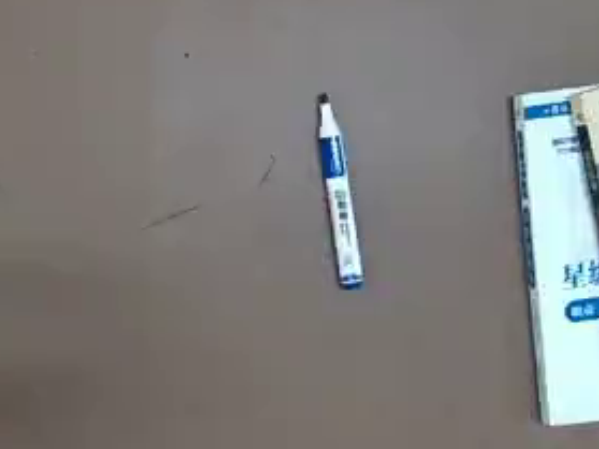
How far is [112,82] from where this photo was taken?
570 mm

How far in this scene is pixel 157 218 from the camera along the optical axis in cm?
58.0

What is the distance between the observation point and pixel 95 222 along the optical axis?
1.880 feet

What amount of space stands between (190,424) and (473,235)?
24.4 centimetres

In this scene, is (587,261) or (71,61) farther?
(587,261)

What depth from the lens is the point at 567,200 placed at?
0.615 metres

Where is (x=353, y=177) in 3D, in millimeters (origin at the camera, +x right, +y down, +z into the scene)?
(36, -33, 600)

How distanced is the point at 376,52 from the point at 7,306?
31.5 cm

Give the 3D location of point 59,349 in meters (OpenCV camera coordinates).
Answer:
(-0.171, 0.089, 0.574)

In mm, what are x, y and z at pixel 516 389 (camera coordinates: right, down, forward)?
(156, 121, 628)

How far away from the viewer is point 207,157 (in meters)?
0.583

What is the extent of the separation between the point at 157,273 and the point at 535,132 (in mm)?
282

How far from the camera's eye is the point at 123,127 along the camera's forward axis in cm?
57.3

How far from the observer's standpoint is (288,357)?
1.970 ft

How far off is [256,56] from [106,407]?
0.270m

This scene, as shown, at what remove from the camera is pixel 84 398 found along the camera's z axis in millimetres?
579

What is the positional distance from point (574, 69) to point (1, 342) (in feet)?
1.476

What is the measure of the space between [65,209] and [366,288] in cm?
22.1

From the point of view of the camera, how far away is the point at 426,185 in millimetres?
609

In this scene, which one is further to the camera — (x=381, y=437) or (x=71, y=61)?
(x=381, y=437)

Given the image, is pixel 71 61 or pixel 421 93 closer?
pixel 71 61
